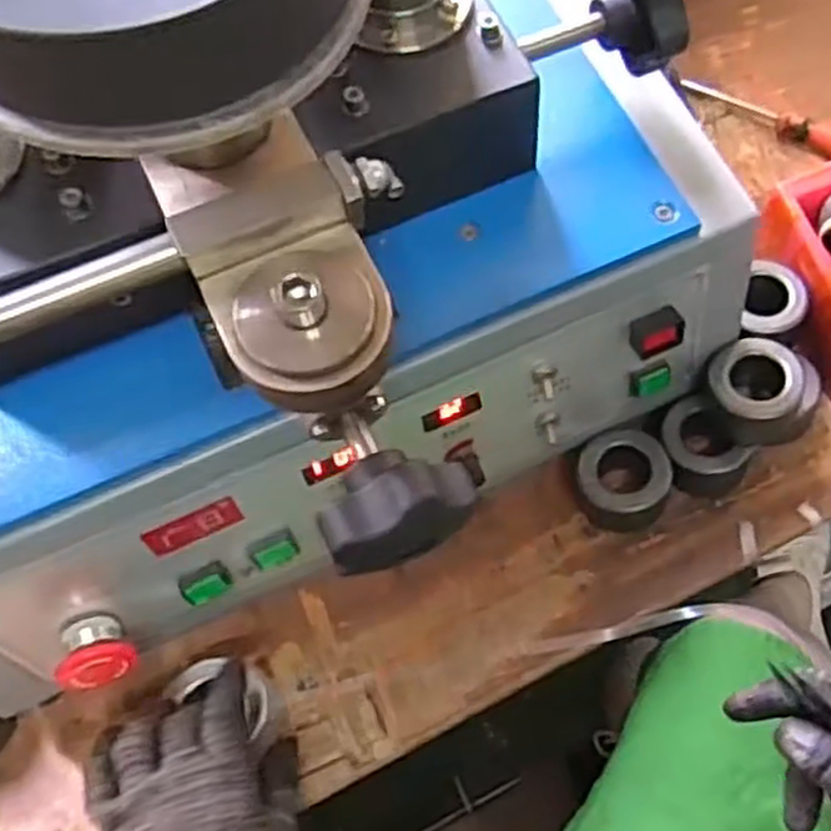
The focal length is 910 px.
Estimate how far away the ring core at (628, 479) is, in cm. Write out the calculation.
Endpoints: (623, 427), (623, 532)
Real span ≈ 6.9 cm
Span in pixels = 532 − 427 = 105 px
Distance from the camera = focal length × real span ÷ span in pixels = 910 × 6.9 ÷ 105 = 59.8 cm
